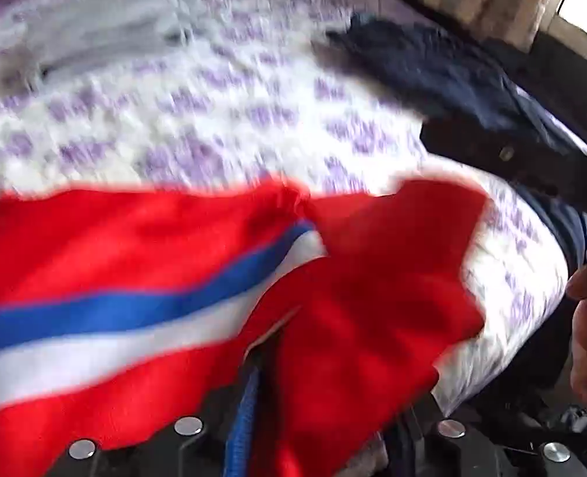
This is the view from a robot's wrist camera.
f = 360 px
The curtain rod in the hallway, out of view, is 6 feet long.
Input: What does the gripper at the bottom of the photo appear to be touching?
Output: It appears to be touching a piece of red fabric with blue and white stripes.
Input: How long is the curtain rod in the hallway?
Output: The curtain rod in the hallway is 6 feet long.
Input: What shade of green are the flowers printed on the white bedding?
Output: The flowers on the white bedding aren't green; they're purple.
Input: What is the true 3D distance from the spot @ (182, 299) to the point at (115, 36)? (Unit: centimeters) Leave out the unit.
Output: 36
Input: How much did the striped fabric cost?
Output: I can't tell from the photo.
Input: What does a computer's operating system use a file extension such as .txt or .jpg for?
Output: It uses the extension to help identify the file's type and choose which program should open it.
